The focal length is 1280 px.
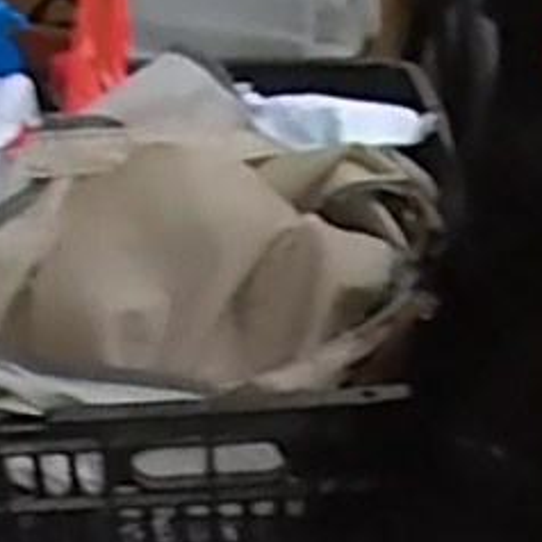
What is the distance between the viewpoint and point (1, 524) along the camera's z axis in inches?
30.03

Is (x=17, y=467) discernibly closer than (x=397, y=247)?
Yes

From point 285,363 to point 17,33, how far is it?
0.444 meters

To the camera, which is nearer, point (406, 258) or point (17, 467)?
point (17, 467)

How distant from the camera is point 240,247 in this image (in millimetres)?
771

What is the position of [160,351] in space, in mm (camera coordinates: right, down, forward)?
(-68, 49, 780)

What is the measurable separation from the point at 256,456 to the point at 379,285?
0.141 meters

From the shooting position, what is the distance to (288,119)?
98.5 centimetres

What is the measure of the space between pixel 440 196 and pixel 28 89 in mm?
359

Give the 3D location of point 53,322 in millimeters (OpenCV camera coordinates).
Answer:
(-135, 32, 793)

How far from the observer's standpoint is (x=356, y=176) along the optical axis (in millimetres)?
851

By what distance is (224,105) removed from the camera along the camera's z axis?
0.872 meters

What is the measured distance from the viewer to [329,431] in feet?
2.389

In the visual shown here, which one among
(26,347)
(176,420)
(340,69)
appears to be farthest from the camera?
(340,69)

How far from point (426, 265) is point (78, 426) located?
0.258 m

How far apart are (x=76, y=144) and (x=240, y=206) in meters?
0.121

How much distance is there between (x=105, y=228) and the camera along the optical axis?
2.602 ft

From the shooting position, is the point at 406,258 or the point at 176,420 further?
the point at 406,258

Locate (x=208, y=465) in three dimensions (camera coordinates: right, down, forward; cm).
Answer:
(-3.7, 11.3, 73.8)

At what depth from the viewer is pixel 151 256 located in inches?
30.68

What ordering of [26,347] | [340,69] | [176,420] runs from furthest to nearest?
[340,69] > [26,347] > [176,420]

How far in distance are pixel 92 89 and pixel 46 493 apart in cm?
29.6

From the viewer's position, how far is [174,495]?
750mm
